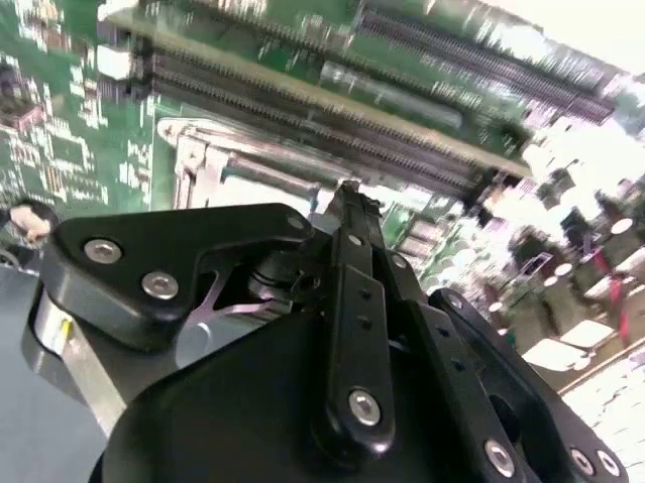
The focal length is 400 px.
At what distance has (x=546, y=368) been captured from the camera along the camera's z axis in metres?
0.20

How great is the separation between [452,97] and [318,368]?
11.2cm

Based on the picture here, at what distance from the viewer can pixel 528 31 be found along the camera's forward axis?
0.410 ft

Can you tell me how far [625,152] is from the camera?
0.487 feet

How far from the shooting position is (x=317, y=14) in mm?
129

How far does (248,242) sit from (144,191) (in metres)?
0.12

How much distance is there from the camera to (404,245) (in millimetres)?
184

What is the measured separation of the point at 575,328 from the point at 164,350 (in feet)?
0.57

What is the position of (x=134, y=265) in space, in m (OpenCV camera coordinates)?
(-0.035, 0.004, 0.074)

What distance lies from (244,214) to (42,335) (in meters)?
0.05

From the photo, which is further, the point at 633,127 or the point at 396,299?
the point at 633,127

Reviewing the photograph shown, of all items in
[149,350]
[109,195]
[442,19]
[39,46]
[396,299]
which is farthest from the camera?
[109,195]

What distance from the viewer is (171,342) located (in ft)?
0.24

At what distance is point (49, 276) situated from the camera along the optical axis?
2.75 inches

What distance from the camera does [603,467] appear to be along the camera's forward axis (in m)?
0.08

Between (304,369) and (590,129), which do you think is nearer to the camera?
(304,369)

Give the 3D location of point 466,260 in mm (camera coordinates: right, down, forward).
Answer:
(65, 9, 181)

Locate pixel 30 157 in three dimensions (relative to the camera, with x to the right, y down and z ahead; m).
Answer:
(-0.136, -0.039, 0.183)

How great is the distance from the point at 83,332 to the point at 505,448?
75 mm

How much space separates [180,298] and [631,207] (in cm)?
17.8

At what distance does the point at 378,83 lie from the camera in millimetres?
129

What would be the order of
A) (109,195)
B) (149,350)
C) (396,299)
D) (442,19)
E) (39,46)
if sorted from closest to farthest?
(149,350)
(396,299)
(442,19)
(39,46)
(109,195)

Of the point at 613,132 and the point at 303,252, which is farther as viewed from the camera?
the point at 613,132
